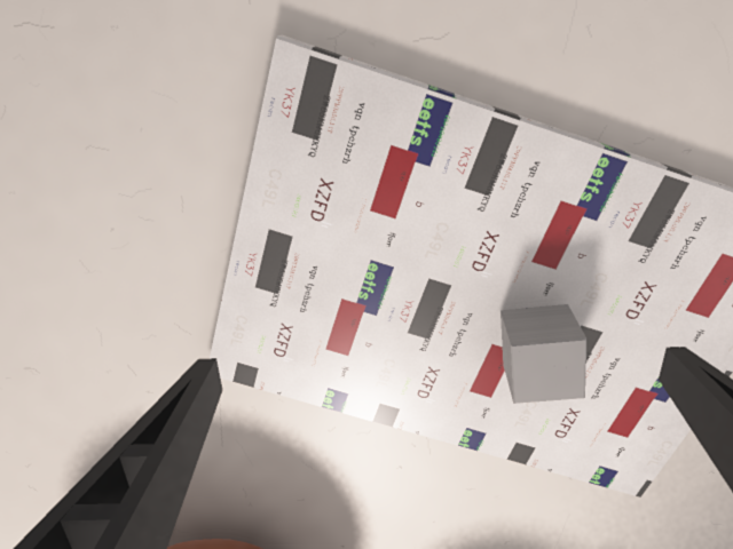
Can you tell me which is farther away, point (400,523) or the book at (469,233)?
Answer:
point (400,523)
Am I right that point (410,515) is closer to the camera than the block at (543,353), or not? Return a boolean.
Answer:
false
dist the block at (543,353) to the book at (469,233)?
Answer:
~5.5 centimeters
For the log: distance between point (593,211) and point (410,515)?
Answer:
~19.5 centimeters
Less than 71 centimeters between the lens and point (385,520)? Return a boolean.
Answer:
true
